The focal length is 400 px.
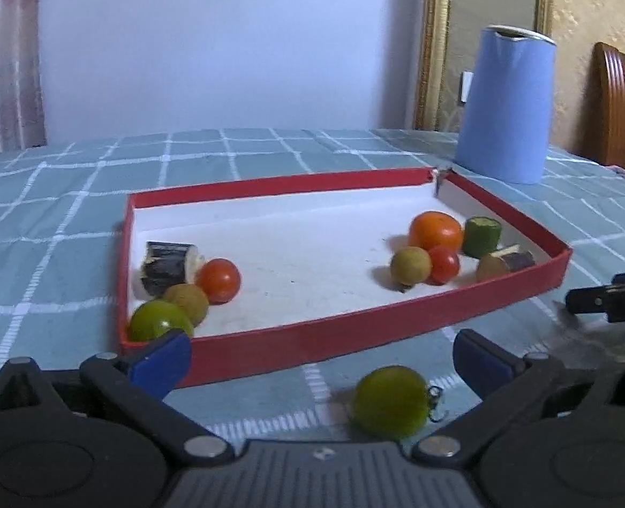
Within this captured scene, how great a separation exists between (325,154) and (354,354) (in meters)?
0.400

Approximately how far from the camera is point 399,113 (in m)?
1.144

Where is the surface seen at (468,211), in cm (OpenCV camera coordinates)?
(15.7, -4.2, 37.9)

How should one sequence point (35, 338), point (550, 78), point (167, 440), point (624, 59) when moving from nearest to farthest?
point (167, 440), point (35, 338), point (550, 78), point (624, 59)

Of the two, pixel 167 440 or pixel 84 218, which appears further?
pixel 84 218

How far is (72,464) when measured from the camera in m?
0.051

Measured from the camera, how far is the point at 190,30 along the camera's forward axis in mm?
996

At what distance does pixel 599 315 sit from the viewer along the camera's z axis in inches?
9.64

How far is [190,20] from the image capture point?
98.0cm

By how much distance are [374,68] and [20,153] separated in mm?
951

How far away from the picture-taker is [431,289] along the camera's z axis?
0.892ft

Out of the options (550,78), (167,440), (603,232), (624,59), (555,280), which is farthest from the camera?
(624,59)

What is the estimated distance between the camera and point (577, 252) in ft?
1.110

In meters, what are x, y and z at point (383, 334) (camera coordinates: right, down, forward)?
(0.039, 0.044, 0.213)

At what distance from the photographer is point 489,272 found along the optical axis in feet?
0.838

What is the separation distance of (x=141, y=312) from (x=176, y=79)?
108.6 centimetres

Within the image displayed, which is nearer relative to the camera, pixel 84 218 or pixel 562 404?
pixel 562 404

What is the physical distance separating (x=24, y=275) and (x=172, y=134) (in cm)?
43.6

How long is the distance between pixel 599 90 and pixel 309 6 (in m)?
0.998

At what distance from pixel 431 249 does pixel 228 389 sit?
0.172 meters

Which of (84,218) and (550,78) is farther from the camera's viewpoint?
(550,78)

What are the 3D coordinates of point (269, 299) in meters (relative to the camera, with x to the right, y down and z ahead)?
(-0.027, 0.029, 0.249)

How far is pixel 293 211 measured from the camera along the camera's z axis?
1.188ft
